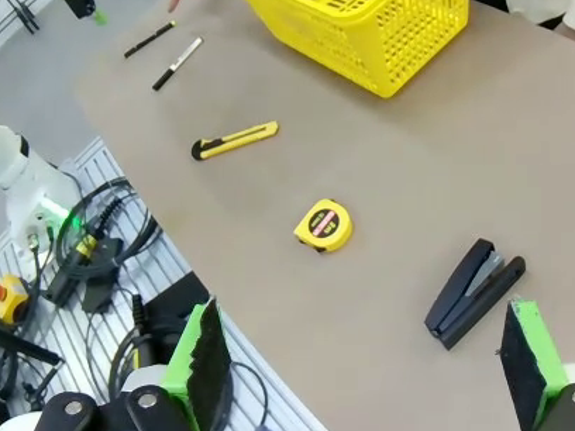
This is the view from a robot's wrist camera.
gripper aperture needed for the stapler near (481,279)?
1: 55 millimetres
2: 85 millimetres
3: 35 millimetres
1
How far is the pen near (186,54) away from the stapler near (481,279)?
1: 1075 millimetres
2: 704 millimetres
2
